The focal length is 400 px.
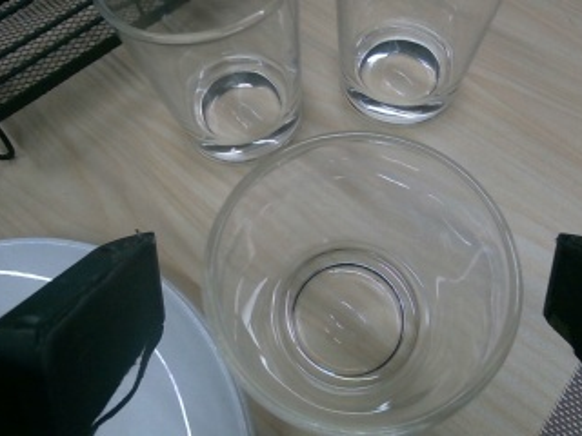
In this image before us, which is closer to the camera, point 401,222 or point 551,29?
point 401,222

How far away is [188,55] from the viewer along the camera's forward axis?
0.435ft

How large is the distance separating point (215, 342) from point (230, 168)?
92mm

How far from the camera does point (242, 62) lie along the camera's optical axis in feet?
0.463

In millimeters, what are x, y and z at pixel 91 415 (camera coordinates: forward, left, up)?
(63, 31, -31)

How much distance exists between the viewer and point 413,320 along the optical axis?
165 mm

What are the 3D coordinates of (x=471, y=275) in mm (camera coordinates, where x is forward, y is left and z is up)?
(171, -81, -25)

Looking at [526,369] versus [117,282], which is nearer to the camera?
[117,282]

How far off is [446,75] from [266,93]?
0.084m

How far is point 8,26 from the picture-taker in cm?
25.0

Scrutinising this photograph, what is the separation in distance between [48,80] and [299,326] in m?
0.167

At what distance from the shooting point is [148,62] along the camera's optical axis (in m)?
0.145

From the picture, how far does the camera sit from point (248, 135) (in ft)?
0.600

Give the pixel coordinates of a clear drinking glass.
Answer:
(364, 280)

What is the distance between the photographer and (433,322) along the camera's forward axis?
0.164m

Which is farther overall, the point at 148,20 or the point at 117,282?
the point at 148,20

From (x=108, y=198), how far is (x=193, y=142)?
0.169ft

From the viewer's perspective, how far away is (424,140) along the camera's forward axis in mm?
202
